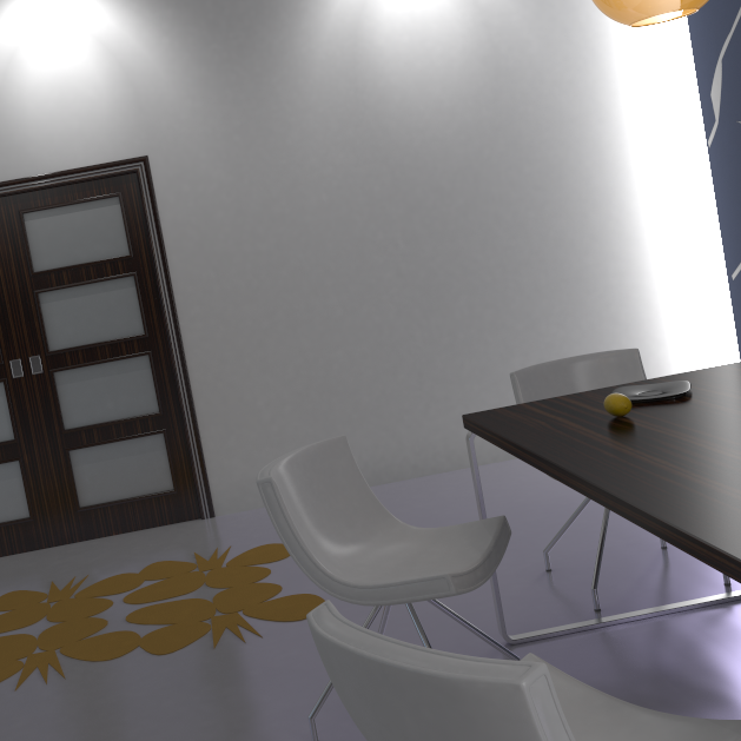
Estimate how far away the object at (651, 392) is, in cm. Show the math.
Opposite edges: (611, 392), (690, 384)
Real size ≈ 24.5 cm
Size in pixels = √((690 − 611)² + (392 − 384)²) = 79 px
Focal length ≈ 1040 px
Depth = focal length × real size ÷ size in pixels = 1040 × 24.5 ÷ 79 = 322.5 cm
